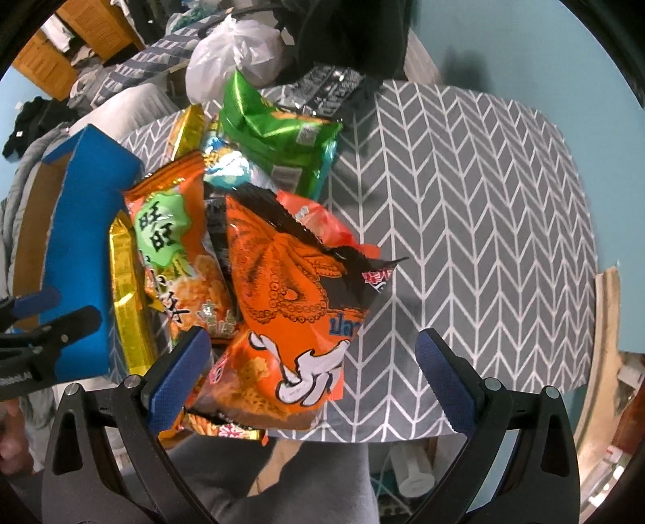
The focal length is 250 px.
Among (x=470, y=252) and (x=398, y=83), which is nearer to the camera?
(x=470, y=252)

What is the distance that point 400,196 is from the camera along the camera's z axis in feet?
0.670

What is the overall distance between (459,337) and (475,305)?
3.1cm

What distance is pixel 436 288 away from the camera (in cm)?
18.8

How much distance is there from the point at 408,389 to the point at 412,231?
0.135 meters

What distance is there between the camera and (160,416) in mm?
62

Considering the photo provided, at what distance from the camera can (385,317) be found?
0.192m

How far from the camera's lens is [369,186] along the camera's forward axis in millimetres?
212

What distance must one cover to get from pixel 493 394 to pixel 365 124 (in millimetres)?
249

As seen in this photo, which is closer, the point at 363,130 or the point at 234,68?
the point at 363,130

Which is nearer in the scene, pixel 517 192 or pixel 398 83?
pixel 517 192

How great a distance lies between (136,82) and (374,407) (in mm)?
1812

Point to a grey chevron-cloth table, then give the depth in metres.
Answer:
[464,193], 0.194 metres

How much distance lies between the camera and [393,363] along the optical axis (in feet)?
0.606

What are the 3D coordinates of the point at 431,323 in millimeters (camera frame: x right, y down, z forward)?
(99, 52, 184)

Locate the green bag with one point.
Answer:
(278, 136)

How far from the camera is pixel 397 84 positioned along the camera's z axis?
22.9cm

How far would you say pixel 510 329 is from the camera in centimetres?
16.6

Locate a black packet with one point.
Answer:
[327, 89]

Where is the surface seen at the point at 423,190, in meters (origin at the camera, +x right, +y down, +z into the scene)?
(0.100, -0.063, 0.201)
